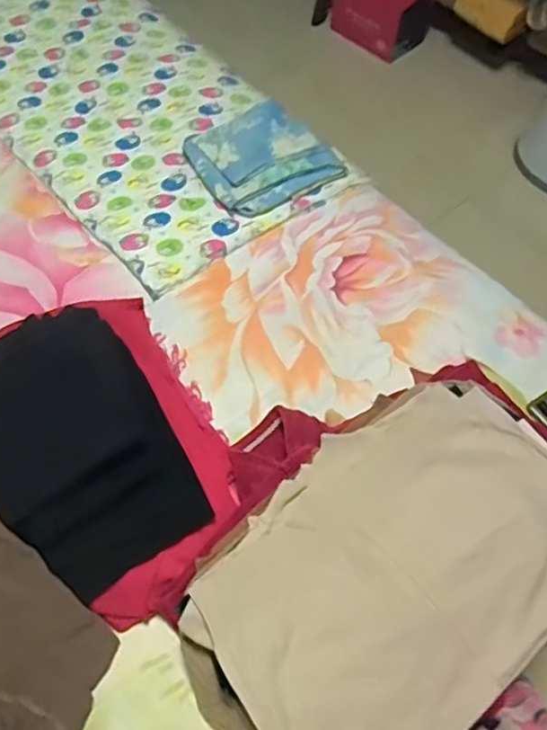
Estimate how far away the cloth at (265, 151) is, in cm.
107.0
